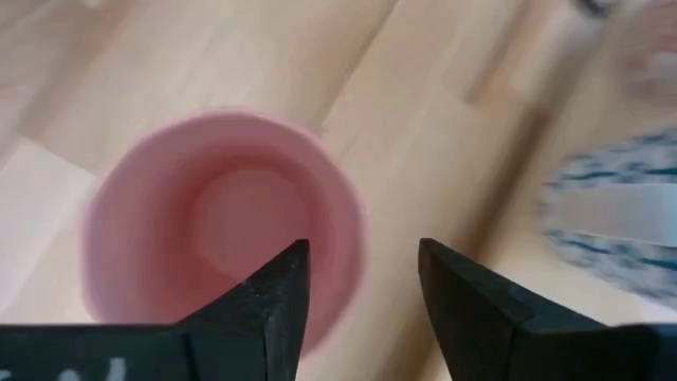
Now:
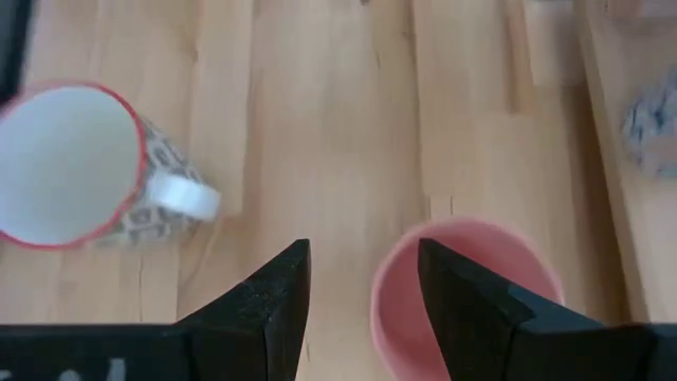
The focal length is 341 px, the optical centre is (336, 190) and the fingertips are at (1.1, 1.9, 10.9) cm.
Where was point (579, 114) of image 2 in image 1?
[523, 143]
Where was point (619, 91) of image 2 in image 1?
[574, 138]
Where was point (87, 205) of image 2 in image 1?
out of view
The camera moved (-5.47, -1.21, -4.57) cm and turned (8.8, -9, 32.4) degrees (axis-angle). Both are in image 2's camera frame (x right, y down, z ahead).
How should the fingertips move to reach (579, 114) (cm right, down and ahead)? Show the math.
Same point in image 1: (523, 143)
Lens distortion: small
Without the rotation = (523, 143) rotated by (-8.8, 9, -32.4) degrees = (544, 78)
Disparity in y = 78 - 114 = -36 px
Pixels from centre = 78 - 190 = -112 px
Depth = (focal length * move down - pixels from centre * move ahead) / disparity = (341 * (-1.21) - (-112) * (-4.57)) / (-36) = (-412.61 - 511.84) / (-36) = -924.45 / (-36) = 25.7 cm
Right of the camera ≈ 18.5 cm
Down from the camera ≈ -5.8 cm
From the fingertips = (right, down, depth) - fingertips = (18.5, -5.8, 25.7) - (1.1, 1.9, 10.9) = (17.4, -7.7, 14.8) cm
If I closed now, would that point be between the fingertips? no
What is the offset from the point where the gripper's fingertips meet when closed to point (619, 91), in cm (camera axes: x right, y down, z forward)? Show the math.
Same point in image 1: (574, 138)
Lens distortion: small
Without the rotation = (574, 138) rotated by (-8.8, 9, -32.4) degrees = (589, 42)
Disparity in y = 42 - 91 = -49 px
Pixels from centre = 42 - 190 = -148 px
Depth = (focal length * move down - pixels from centre * move ahead) / disparity = (341 * (-1.21) - (-148) * (-4.57)) / (-49) = (-412.61 - 676.36) / (-49) = -1088.97 / (-49) = 22.2 cm
Right of the camera ≈ 18.7 cm
Down from the camera ≈ -6.6 cm
From the fingertips = (right, down, depth) - fingertips = (18.7, -6.6, 22.2) - (1.1, 1.9, 10.9) = (17.6, -8.5, 11.3) cm
If I closed now, would that point be between the fingertips? no
